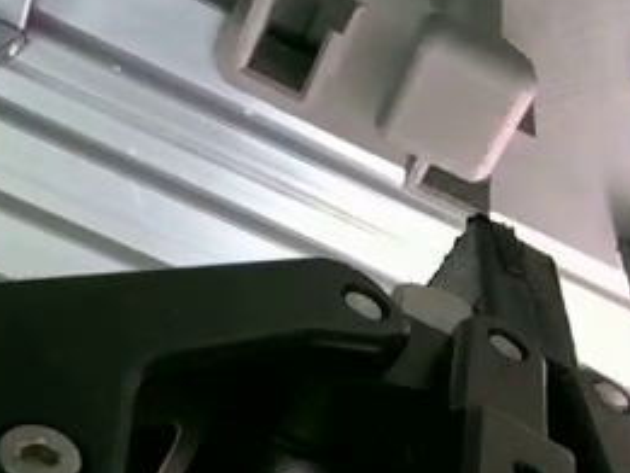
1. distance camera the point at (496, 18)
About 240 millimetres from the camera.
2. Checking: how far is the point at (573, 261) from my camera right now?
Roughly 385 millimetres from the viewpoint.
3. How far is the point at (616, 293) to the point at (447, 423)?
Somewhere around 307 millimetres.
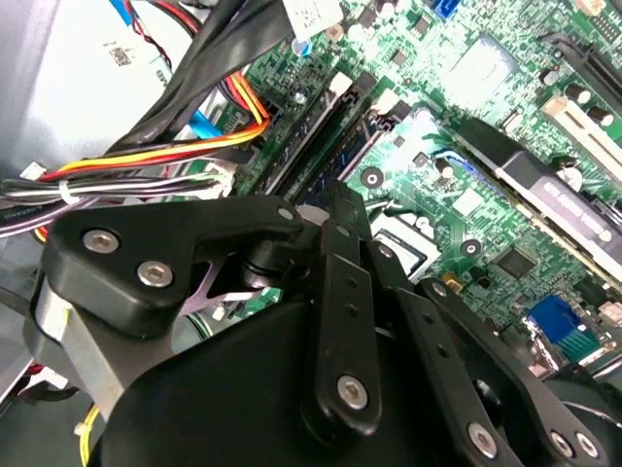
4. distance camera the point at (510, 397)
About 93 millimetres from the camera.
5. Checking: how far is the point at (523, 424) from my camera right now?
Roughly 86 millimetres from the viewpoint.
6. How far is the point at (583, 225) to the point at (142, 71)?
Somewhere around 165 millimetres.
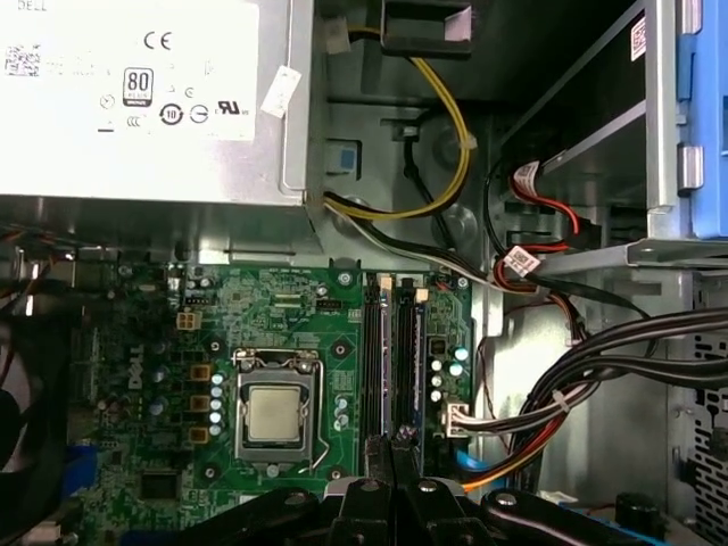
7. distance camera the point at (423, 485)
About 115 millimetres from the camera.
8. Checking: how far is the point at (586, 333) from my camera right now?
Roughly 244 millimetres from the viewpoint.
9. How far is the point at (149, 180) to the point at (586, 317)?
Somewhere around 216 millimetres.
